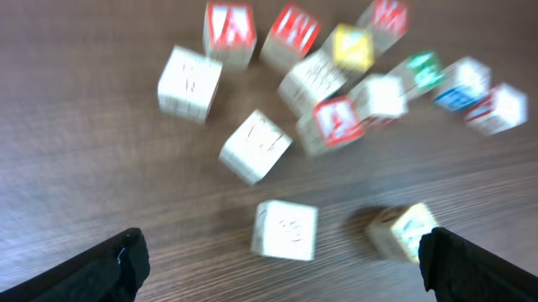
Relative to the gripper, the white cube at (191, 74) is on the left.
In the gripper's forward direction, the gap from the tips to the white cube at (191, 74) measures 0.105 metres.
To be level with the red-lettered cube at (294, 31), the gripper must still advance 0.150 metres.
For the fingers to point right at the white cube at (191, 74), the wrist-cam view says move up.
To face the red-lettered cube at (294, 31) head-on, the hand should translate 0.004 metres right and 0.050 metres up.
